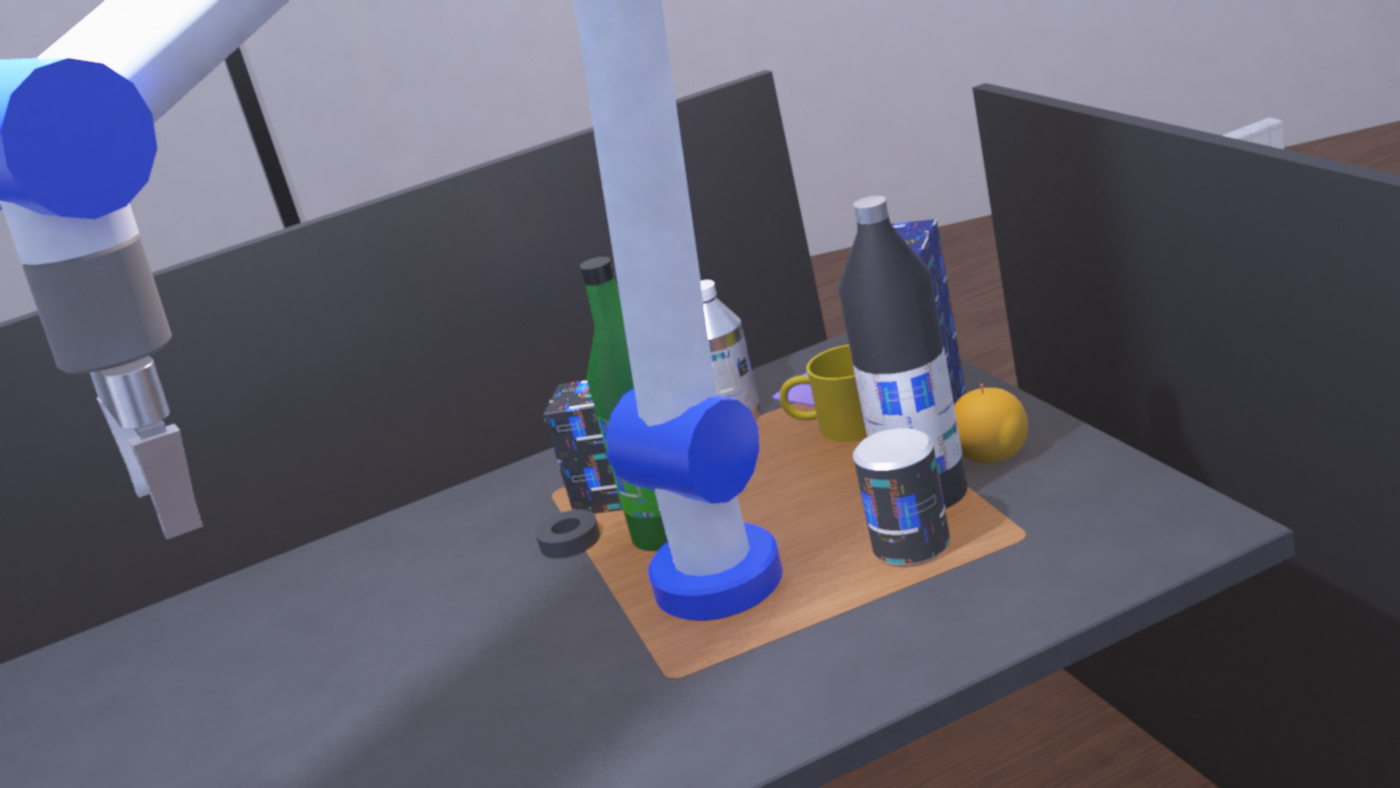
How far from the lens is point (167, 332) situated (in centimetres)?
99.2

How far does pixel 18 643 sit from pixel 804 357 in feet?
3.352

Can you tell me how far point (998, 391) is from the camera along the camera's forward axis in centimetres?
154.1

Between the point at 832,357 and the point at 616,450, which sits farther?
the point at 832,357

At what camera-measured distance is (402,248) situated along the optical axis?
1.902 metres

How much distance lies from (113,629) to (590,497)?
21.23 inches

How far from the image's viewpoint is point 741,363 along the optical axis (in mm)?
1737

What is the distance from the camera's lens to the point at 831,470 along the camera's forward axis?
5.313ft

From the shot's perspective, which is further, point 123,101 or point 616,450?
point 616,450

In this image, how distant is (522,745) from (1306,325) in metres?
0.859

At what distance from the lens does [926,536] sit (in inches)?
55.22

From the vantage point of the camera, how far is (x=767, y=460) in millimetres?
1673

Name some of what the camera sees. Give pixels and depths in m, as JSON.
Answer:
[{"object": "can", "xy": [902, 497], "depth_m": 1.383}]

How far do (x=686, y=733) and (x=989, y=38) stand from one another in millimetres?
2985

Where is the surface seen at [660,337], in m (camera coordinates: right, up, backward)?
(-0.034, 0.049, -1.329)

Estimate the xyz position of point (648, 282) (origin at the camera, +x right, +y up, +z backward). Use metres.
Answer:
(-0.044, 0.096, -1.313)

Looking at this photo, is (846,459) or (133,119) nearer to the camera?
(133,119)

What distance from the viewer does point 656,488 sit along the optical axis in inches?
54.99
